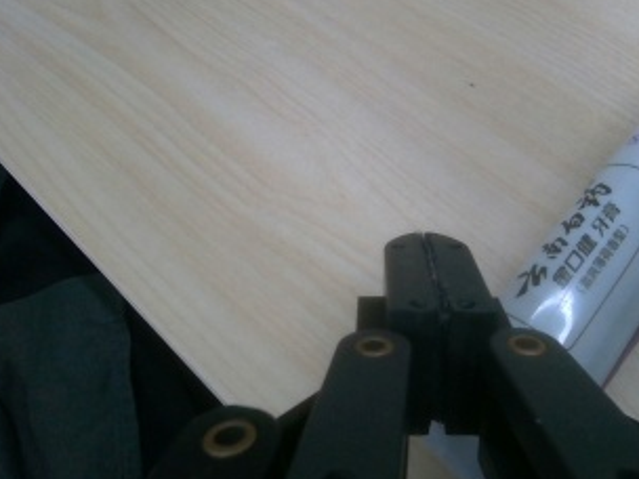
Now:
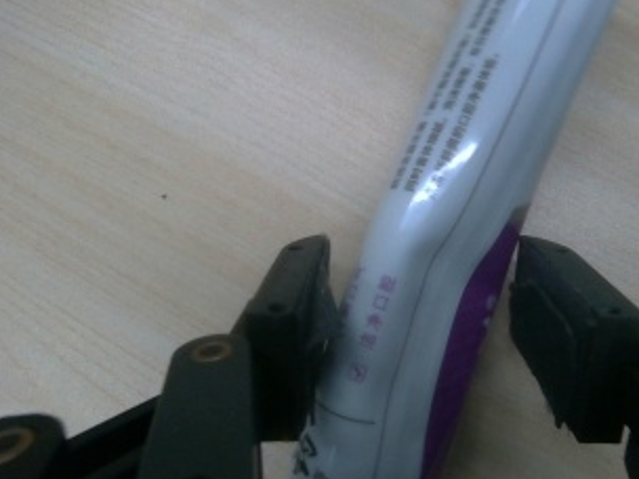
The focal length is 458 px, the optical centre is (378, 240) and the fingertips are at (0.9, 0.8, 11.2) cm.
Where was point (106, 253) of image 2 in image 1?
[419, 114]
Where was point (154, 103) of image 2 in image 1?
[472, 26]
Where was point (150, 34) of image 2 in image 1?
out of view
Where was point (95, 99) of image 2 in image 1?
[428, 18]
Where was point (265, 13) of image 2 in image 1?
out of view
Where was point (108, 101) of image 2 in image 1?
[437, 20]
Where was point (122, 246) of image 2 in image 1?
[433, 112]
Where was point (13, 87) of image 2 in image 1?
[369, 4]
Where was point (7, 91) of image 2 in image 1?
[364, 6]
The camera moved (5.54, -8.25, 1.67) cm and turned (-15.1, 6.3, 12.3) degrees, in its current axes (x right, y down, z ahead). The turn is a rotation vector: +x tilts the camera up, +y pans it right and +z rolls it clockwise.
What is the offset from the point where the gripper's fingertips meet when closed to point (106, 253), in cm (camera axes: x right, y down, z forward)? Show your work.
In image 1: (419, 114)
Lens distortion: small
Corrected for the turn = (419, 114) rotated by (15.1, -6.3, -12.3) degrees = (325, -30)
Disparity in y = -30 - 253 = -283 px
Pixels from centre = -30 - 240 = -270 px
Depth = (focal length * move down - pixels from centre * move ahead) / disparity = (458 * (-8.25) - (-270) * 1.67) / (-283) = (-3778.5 - (-450.9)) / (-283) = -3327.6 / (-283) = 11.8 cm
Right of the camera = (x - centre x) * depth / focal length = (106 - 378) * 11.8 / 458 = -7.0 cm
Down from the camera = (y - centre y) * depth / focal length = (253 - 240) * 11.8 / 458 = 0.3 cm
From the fingertips = (right, down, depth) - fingertips = (-7.0, 0.3, 11.8) - (0.9, 0.8, 11.2) = (-7.9, -0.5, 0.6) cm
Between the fingers? no
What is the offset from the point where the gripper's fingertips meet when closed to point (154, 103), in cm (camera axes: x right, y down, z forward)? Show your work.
In image 1: (472, 26)
Lens distortion: small
Corrected for the turn = (472, 26) rotated by (15.1, -6.3, -12.3) degrees = (363, -155)
Disparity in y = -155 - 103 = -258 px
Pixels from centre = -155 - 240 = -395 px
Depth = (focal length * move down - pixels from centre * move ahead) / disparity = (458 * (-8.25) - (-395) * 1.67) / (-258) = (-3778.5 - (-659.65)) / (-258) = -3118.85 / (-258) = 12.1 cm
Right of the camera = (x - centre x) * depth / focal length = (154 - 378) * 12.1 / 458 = -5.9 cm
Down from the camera = (y - centre y) * depth / focal length = (103 - 240) * 12.1 / 458 = -3.6 cm
From the fingertips = (right, down, depth) - fingertips = (-5.9, -3.6, 12.1) - (0.9, 0.8, 11.2) = (-6.8, -4.4, 0.9) cm
Between the fingers? no
